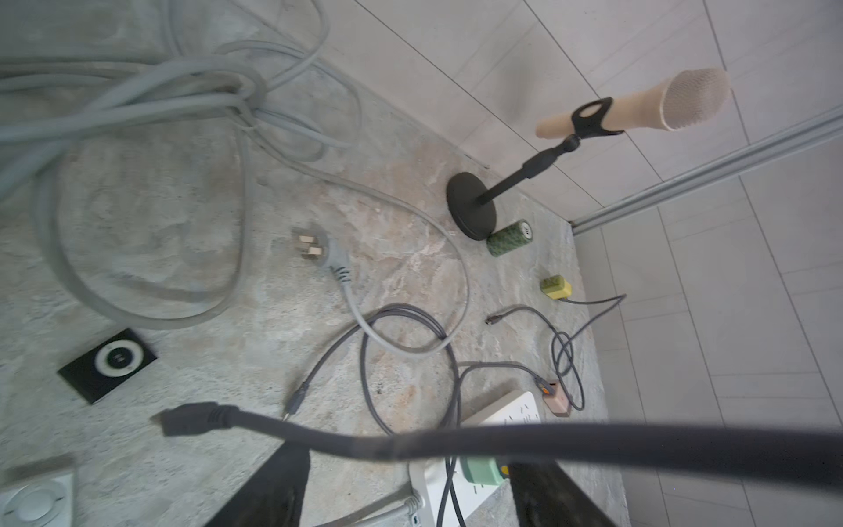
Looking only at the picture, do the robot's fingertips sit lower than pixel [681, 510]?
no
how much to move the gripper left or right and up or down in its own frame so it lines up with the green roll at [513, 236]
right by 16.8 cm / down by 7.2 cm
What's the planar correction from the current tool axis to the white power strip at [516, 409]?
right by 14.6 cm / down by 24.3 cm
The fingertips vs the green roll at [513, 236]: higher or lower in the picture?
lower
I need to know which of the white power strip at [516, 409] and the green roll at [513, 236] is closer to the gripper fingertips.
the white power strip
